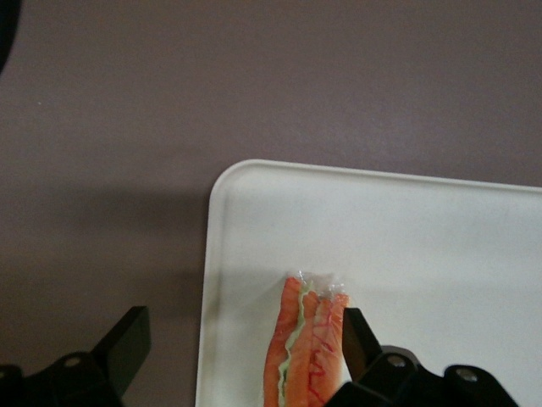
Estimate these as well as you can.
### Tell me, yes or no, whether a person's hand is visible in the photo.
No, there is no person's hand visible in the photo.

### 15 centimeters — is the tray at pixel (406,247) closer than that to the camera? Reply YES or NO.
NO.

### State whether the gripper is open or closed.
The gripper is open.

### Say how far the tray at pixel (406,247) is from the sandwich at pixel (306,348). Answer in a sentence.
As the crow flies, the tray at pixel (406,247) to the sandwich at pixel (306,348) is 11.6 centimeters.

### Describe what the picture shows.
Two black gripper fingers are above a brownish surface and a white tray holding a red, orange and green item that looks like a wrapped sandwich.

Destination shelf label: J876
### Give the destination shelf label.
The destination shelf label is J876.

